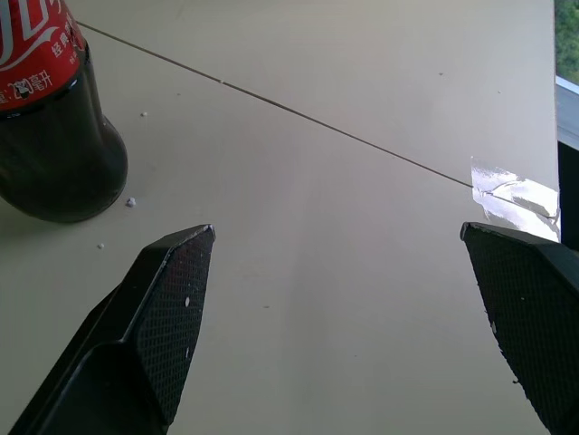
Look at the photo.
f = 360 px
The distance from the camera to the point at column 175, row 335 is 7.2 cm.
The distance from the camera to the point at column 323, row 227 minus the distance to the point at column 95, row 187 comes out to 5.0 cm.
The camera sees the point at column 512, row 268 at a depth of 7.7 cm.
